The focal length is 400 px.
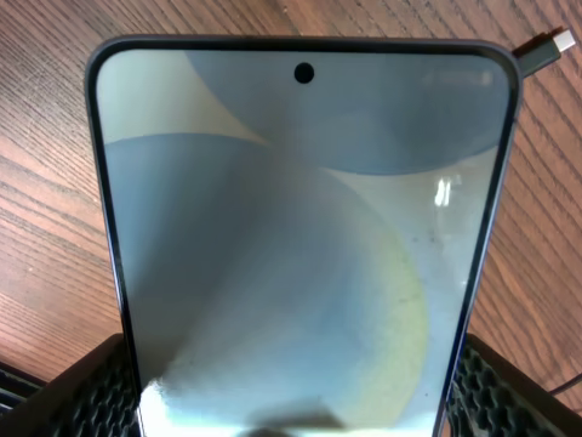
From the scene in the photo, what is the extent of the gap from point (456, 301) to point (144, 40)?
0.256 ft

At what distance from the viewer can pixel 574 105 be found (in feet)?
0.659

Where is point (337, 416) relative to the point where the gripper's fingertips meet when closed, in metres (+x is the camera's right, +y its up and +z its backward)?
(0.015, -0.015, -0.001)

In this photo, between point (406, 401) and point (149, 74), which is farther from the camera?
point (406, 401)

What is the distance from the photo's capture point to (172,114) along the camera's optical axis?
6.8 centimetres

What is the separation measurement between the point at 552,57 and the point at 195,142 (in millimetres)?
184

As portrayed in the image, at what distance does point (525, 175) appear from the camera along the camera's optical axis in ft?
0.739

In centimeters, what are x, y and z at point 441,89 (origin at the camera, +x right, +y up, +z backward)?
(2.6, 2.2, -6.7)

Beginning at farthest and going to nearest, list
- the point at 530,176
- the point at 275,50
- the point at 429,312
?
1. the point at 530,176
2. the point at 429,312
3. the point at 275,50

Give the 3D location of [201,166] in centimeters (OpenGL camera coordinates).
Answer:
(-1.6, 0.9, -7.2)

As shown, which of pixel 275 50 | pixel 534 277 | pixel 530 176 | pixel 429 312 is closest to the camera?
pixel 275 50

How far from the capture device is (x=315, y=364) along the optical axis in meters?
0.090

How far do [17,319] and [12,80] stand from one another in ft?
0.639

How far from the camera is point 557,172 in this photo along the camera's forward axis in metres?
0.225

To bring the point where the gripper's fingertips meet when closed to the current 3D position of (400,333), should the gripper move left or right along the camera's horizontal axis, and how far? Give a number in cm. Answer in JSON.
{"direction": "right", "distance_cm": 2.8}

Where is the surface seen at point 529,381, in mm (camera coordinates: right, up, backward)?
(49, -33, -81)

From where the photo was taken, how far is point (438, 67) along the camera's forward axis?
66 mm

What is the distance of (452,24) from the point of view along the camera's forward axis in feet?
0.581

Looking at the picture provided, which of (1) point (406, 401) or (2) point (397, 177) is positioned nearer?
(2) point (397, 177)

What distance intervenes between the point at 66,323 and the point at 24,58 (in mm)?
200

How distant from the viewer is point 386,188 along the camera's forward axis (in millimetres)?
74

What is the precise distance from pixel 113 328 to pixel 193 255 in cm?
26.3

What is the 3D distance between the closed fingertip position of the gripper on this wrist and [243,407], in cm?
1.4

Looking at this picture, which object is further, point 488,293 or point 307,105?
point 488,293

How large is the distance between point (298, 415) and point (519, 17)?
18.8cm

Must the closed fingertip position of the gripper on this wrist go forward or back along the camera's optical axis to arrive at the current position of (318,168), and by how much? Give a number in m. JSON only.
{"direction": "back", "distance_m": 0.023}

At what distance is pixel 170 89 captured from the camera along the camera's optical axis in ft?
0.217
